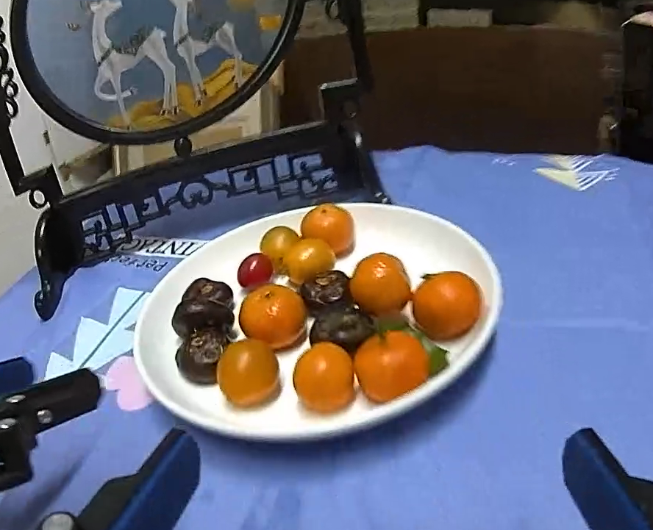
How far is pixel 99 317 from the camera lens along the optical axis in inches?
15.27

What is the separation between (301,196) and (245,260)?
0.518 feet

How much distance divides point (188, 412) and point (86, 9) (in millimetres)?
394

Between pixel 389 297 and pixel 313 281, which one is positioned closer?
pixel 389 297

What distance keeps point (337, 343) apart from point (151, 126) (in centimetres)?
31.1

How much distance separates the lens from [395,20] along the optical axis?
1043mm

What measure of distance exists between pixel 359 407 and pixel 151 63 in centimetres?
37.3

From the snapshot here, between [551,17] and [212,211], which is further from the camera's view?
[551,17]

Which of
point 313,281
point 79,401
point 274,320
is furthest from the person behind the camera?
point 313,281

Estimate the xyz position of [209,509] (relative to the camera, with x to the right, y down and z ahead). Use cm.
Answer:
(-6.6, 12.8, 21.0)

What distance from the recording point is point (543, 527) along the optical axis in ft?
0.550

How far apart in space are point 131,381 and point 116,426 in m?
0.042

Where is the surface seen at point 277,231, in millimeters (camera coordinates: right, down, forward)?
(-41, -29, 378)

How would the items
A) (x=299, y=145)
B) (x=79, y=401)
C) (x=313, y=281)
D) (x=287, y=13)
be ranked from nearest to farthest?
(x=79, y=401), (x=313, y=281), (x=287, y=13), (x=299, y=145)

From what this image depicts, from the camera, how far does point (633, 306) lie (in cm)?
28.1

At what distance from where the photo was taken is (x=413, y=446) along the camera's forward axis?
0.226 meters

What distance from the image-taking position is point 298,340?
1.001 ft

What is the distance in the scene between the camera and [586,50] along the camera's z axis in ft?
2.774

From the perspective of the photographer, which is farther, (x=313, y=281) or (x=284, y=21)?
(x=284, y=21)

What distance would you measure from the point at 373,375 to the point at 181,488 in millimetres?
146

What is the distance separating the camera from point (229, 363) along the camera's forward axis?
25.1 centimetres

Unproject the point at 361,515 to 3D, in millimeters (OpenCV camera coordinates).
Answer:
(15, 122, 196)

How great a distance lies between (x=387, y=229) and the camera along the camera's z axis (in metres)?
0.388
